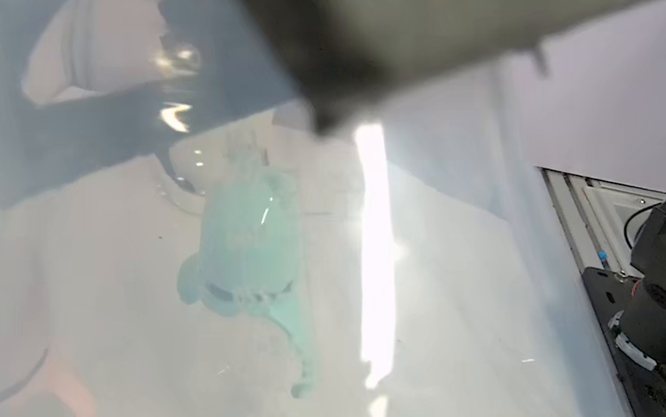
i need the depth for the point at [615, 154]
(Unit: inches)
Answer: The point at [615, 154] sits about 31.7 inches away.
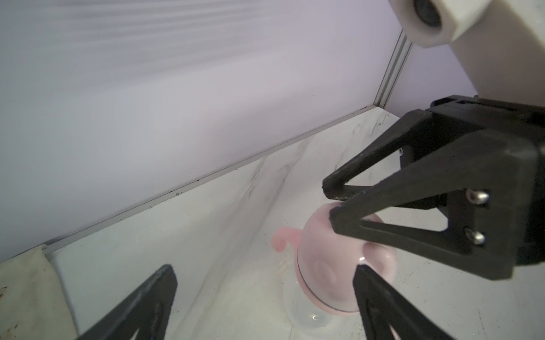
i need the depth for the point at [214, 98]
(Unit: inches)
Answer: The point at [214, 98] sits about 13.3 inches away.
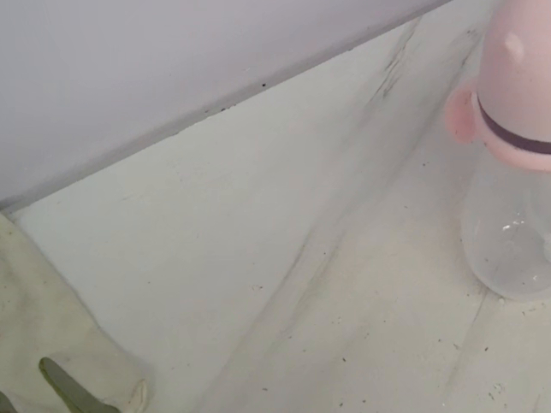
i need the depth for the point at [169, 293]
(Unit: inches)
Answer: The point at [169, 293] sits about 16.2 inches away.
